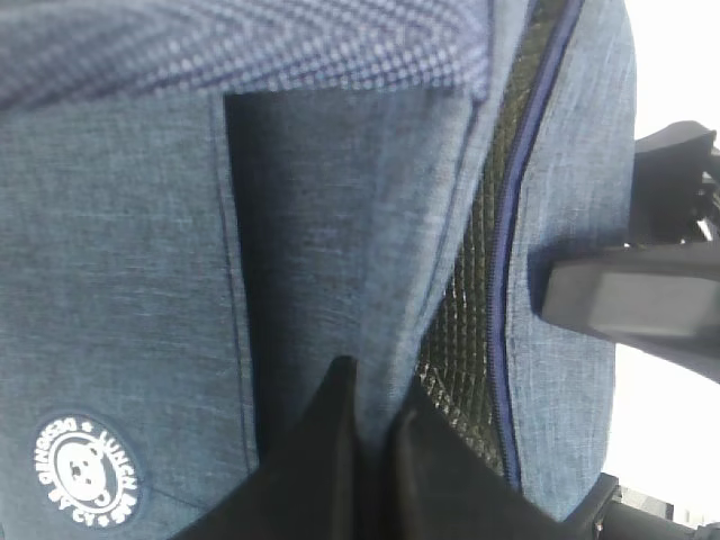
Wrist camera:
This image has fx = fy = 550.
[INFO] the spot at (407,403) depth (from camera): 9.5 centimeters.
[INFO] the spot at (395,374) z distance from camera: 9.6 centimeters.
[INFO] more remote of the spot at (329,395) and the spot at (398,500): The spot at (329,395).
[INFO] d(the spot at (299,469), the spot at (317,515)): 1.2 centimeters.
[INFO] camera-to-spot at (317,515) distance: 6.5 centimeters.
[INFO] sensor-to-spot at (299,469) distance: 7.6 centimeters.
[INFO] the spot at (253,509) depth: 6.7 centimeters.
